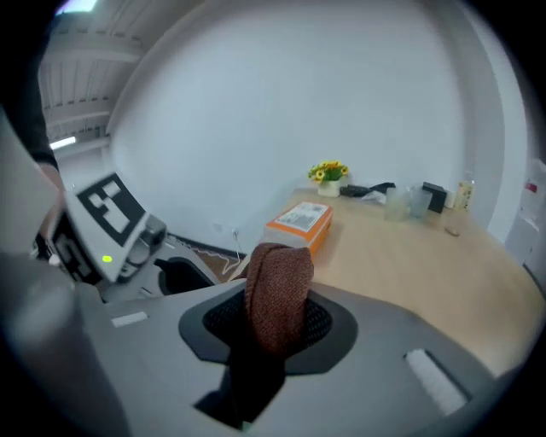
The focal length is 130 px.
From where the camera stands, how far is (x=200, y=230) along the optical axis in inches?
50.83

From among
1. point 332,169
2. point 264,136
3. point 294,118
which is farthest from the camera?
point 264,136

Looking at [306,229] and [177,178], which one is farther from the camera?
[177,178]

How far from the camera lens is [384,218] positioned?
0.35 m

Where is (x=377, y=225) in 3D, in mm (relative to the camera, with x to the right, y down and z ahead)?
(311, 30, 320)

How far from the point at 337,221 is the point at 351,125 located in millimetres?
568

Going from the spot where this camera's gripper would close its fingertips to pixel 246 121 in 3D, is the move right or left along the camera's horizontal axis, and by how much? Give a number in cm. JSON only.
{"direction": "left", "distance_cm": 15.6}

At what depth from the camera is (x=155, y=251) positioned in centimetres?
10.5

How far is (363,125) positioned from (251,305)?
84.4cm

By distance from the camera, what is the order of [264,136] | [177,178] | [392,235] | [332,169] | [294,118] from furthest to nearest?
[177,178] → [264,136] → [294,118] → [332,169] → [392,235]

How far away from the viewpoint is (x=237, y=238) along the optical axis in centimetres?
115.7

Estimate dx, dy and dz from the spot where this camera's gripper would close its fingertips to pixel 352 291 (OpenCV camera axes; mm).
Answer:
(131, 65, 58)

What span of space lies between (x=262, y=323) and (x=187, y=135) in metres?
1.27

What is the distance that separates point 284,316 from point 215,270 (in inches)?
57.02

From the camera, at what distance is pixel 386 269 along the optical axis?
0.19 metres

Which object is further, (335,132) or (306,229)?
(335,132)

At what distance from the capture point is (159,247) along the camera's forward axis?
11.2 cm

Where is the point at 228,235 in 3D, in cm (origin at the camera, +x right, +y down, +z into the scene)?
(-43.1, 19.4, 118.7)

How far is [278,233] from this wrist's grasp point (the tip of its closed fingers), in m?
0.12

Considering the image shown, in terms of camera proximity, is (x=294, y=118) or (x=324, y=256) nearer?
(x=324, y=256)

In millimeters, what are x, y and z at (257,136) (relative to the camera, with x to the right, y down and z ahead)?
(-98, -492, 716)

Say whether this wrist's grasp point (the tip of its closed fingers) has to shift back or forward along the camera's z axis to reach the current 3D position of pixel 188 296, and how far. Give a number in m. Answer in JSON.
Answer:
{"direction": "back", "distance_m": 0.044}

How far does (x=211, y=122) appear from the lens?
0.75m

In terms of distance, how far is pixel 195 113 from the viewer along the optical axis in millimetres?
741

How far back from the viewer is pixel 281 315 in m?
0.07

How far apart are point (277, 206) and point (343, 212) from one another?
0.51m

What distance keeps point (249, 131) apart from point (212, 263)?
4.410 ft
